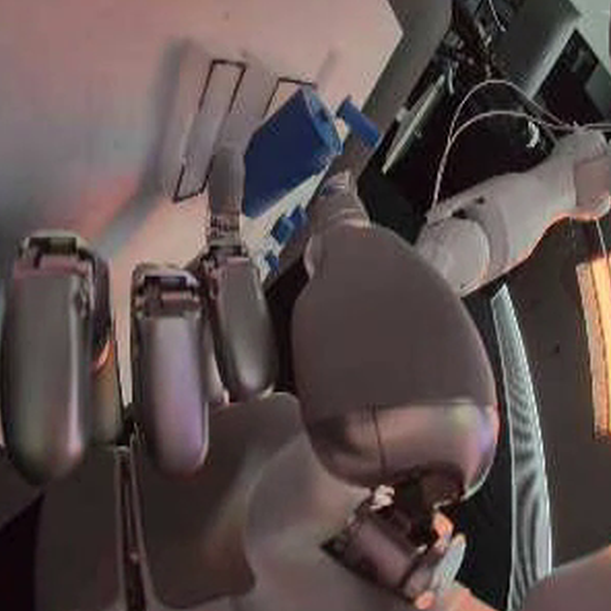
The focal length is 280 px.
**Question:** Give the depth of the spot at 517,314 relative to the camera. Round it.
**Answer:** Somewhere near 244 centimetres.

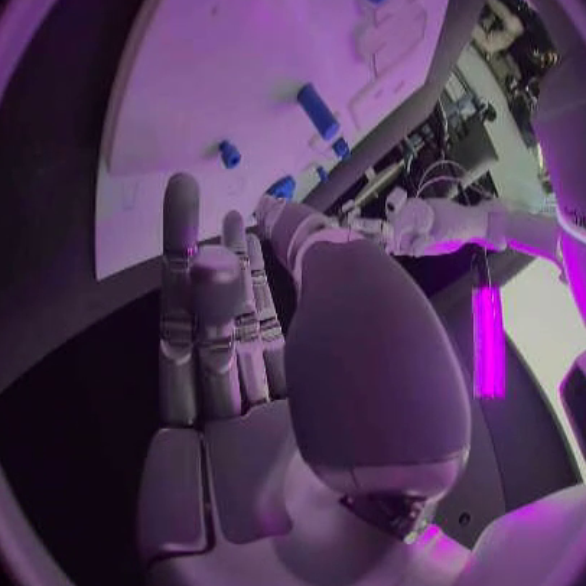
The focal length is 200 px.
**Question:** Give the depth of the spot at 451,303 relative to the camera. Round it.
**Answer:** Somewhere near 210 centimetres.

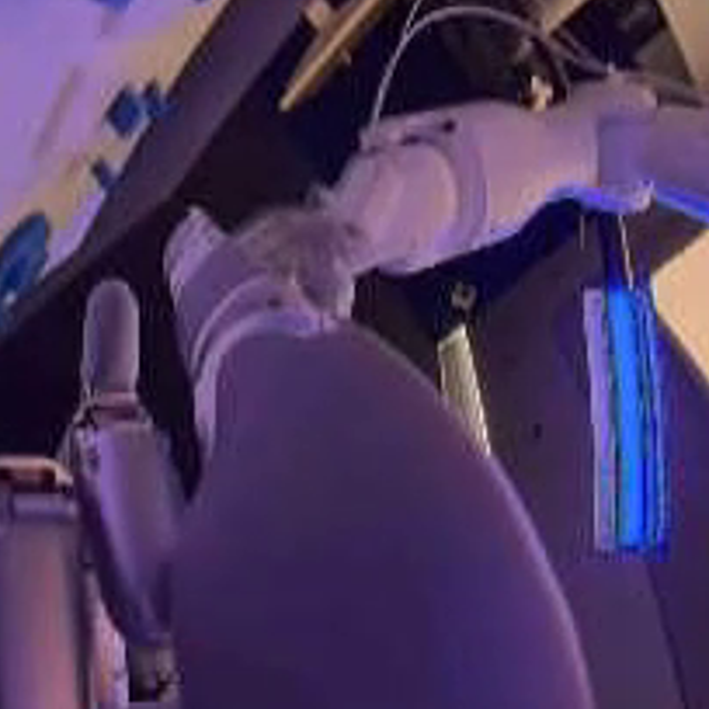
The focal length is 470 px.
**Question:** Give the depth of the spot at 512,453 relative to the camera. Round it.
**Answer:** Somewhere near 252 centimetres.

